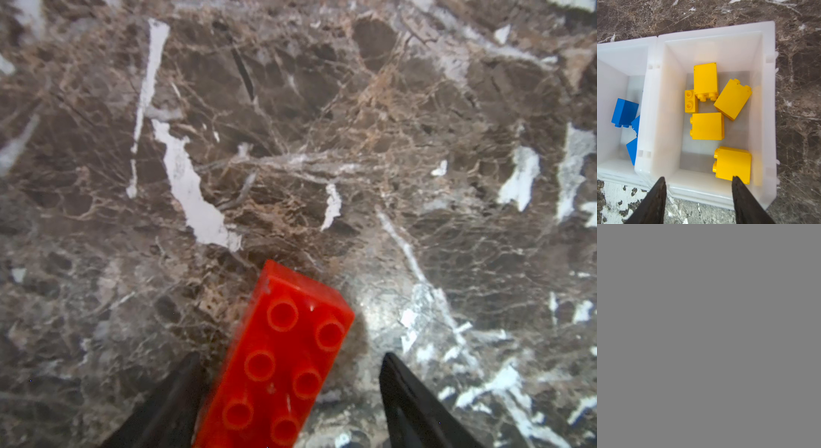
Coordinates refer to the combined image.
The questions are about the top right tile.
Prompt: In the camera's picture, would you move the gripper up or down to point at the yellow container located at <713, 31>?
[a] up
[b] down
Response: [a]

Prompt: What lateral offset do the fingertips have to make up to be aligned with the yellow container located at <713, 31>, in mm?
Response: right 18 millimeters

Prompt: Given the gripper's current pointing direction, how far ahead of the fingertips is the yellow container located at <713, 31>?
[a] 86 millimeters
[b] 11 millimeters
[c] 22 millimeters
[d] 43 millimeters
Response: [a]

